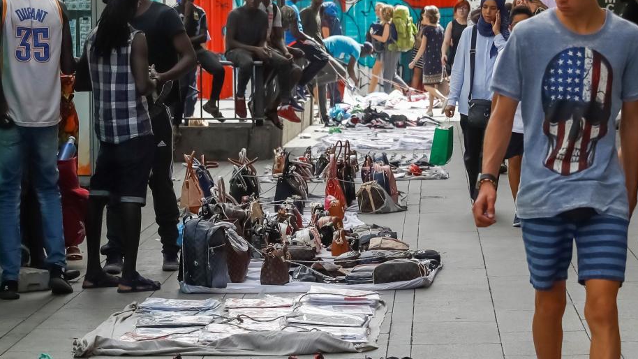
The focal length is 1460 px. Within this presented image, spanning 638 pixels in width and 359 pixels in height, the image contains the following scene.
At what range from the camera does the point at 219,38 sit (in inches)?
1293

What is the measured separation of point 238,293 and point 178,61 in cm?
157

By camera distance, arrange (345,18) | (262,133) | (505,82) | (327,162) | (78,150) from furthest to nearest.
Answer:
1. (345,18)
2. (262,133)
3. (327,162)
4. (78,150)
5. (505,82)

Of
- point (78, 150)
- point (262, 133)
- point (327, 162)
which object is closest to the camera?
point (78, 150)

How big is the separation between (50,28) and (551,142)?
4.64 meters

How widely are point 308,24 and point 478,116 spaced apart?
488 inches

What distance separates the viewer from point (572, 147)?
5381 mm

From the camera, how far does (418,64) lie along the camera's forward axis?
87.3 ft

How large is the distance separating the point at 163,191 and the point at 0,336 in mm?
2375

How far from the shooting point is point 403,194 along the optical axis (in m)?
14.6

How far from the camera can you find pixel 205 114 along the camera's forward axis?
22286mm

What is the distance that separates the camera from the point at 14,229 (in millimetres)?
9216

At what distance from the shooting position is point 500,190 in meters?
14.5

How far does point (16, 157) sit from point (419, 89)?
19.5 metres

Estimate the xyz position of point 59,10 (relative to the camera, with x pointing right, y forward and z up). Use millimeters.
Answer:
(-1637, 9307, 1068)

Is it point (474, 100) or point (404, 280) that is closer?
point (404, 280)

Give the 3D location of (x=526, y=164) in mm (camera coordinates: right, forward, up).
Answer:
(788, 5506, 57)

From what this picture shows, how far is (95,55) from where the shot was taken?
9240mm

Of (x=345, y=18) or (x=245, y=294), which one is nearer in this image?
(x=245, y=294)

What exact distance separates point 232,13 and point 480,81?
641cm

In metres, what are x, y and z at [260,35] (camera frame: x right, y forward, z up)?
(-0.73, 18.21, 1.78)

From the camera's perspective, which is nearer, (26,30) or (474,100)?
(26,30)

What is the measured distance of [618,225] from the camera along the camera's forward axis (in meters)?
5.37
